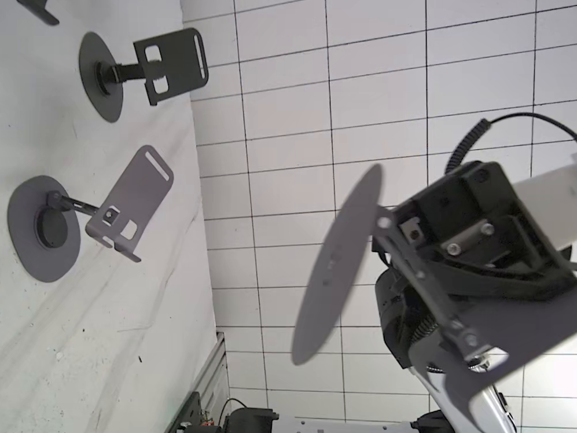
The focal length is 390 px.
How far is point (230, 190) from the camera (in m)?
0.787
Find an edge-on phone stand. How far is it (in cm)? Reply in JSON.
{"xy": [45, 235], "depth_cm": 32.9}
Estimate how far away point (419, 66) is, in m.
0.683
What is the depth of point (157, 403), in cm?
53.8
